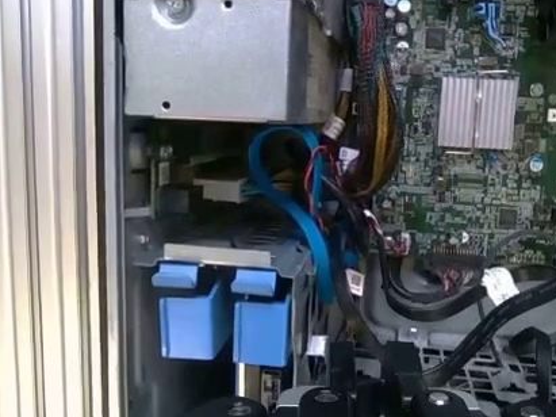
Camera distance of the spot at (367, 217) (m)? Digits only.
0.315

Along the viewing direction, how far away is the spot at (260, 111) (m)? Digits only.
0.193

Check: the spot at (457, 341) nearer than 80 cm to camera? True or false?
True.

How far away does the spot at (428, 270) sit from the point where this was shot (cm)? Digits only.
33.4

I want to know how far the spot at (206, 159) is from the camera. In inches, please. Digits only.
10.3

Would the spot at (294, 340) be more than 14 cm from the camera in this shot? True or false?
True.

